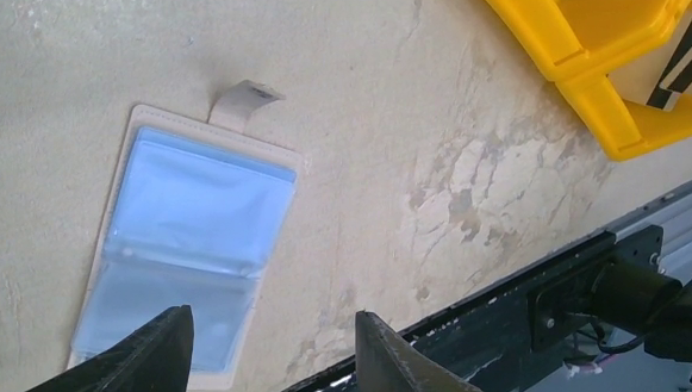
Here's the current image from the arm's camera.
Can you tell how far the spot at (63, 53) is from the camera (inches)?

about 9 inches

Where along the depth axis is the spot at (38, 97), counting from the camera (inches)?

about 9 inches

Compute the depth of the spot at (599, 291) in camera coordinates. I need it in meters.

about 0.51 meters

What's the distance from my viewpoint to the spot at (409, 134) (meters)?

about 0.36 meters

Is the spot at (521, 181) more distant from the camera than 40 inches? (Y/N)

N

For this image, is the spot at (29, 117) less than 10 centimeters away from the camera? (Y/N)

N

